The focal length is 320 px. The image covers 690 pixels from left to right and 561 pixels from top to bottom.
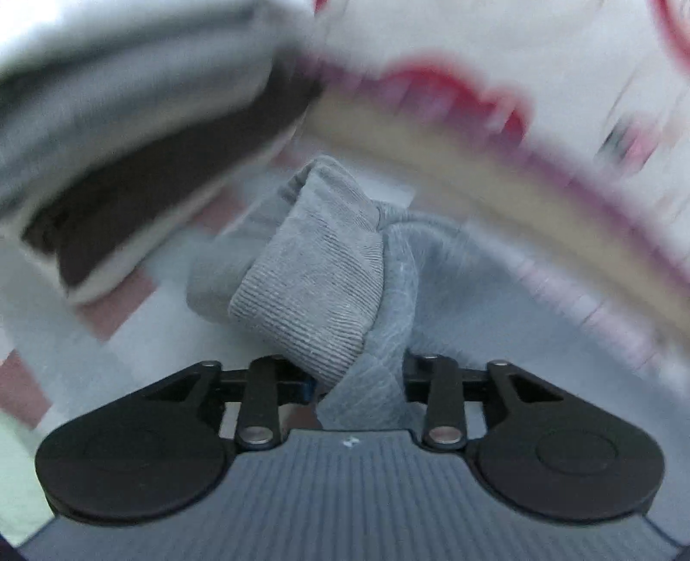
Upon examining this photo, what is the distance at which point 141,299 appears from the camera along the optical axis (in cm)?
22.5

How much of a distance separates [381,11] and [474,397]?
0.397m

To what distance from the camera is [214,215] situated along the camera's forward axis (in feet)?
0.997

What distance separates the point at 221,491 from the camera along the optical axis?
0.152ft

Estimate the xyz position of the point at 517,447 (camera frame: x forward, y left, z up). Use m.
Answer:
(0.056, -0.036, -0.037)

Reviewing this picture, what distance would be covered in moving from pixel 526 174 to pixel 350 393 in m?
0.366

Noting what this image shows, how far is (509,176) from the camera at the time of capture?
0.357 metres

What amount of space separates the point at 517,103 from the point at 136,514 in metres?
0.423

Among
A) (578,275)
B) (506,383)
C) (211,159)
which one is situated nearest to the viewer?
(506,383)

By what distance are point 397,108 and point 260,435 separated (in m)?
0.390

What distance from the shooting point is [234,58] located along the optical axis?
0.611ft

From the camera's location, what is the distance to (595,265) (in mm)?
369

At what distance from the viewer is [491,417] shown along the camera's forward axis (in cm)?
8.4

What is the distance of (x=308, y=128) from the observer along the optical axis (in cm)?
42.0

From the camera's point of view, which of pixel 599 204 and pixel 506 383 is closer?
pixel 506 383

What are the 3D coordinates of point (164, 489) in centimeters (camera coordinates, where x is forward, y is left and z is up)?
(4.3, 3.4, -3.9)

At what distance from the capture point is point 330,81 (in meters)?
0.364

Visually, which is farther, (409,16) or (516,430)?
(409,16)

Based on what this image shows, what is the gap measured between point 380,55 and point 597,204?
1.086ft

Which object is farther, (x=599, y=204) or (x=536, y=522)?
(x=599, y=204)

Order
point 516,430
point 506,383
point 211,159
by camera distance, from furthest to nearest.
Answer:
point 211,159 → point 506,383 → point 516,430

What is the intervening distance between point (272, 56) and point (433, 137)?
223mm

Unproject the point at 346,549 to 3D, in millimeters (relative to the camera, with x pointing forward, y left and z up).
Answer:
(37, 0, -42)
